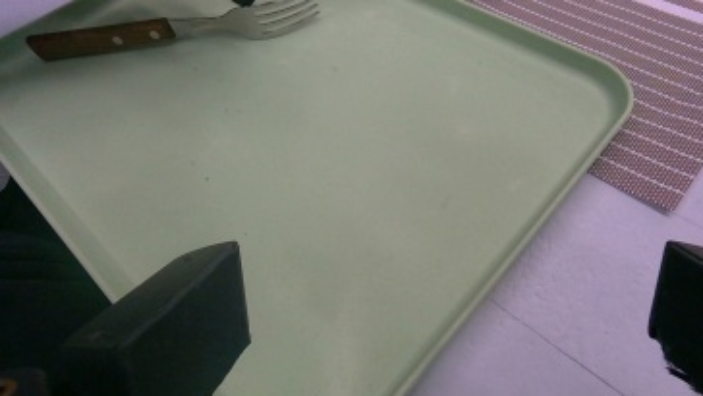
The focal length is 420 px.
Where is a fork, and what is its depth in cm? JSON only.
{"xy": [269, 20], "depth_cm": 30.2}
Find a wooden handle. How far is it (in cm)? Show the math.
Location: (95, 41)
Edge pixels: (32, 49), (172, 30)
Apparent size = sqrt((172 - 32)^2 + (49 - 30)^2) = 141 px
Real size: about 9.6 cm
Distance = focal length * real size / apparent size = 420 * 9.6 / 141 = 28.6 cm
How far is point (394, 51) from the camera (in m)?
0.275
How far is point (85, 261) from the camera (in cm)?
20.2
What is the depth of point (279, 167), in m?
0.234
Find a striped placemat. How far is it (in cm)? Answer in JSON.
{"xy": [692, 47], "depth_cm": 26.0}
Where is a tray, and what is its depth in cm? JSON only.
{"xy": [373, 143], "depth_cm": 23.7}
